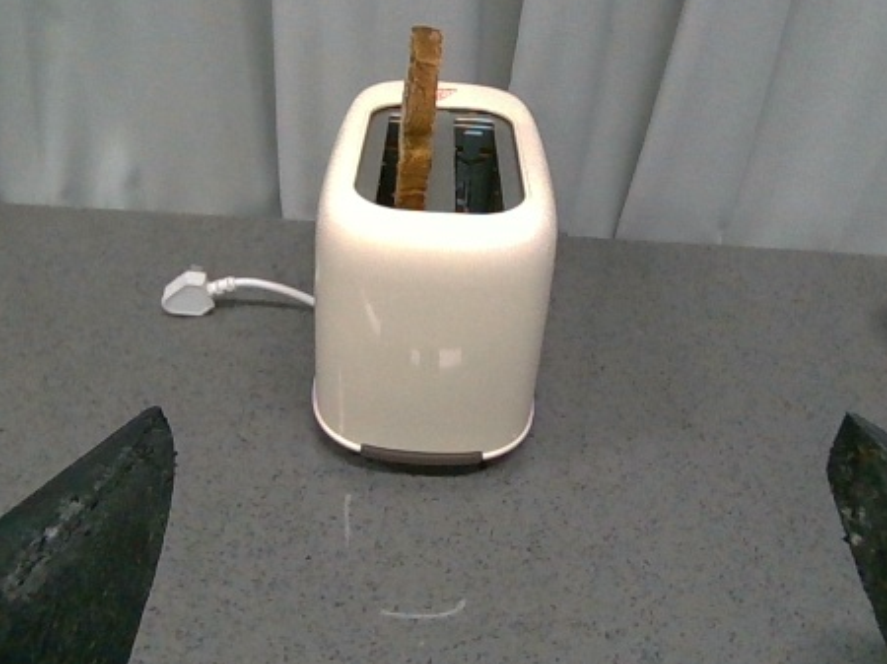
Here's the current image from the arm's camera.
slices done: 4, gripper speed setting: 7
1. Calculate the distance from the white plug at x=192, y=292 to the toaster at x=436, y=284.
The distance of the white plug at x=192, y=292 from the toaster at x=436, y=284 is about 10.1 inches.
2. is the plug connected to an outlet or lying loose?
lying loose
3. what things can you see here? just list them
toaster, bread slice, white plug and cord, curtain, grey surface, dark gripper fingers
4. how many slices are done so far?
4 slices
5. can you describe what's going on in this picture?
a cream toaster sits on a speckled grey surface with a slice of bread sticking up out of one slot. its white cord and plug lie off to the left, and pale curtains hang behind it. two dark gripper fingers show at the lower edges of the view.
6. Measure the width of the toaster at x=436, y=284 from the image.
Edge to edge, the toaster at x=436, y=284 spans 4.8 inches.
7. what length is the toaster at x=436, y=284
Based on the photo, the length of the toaster at x=436, y=284 is estimated at 9.7 inches.
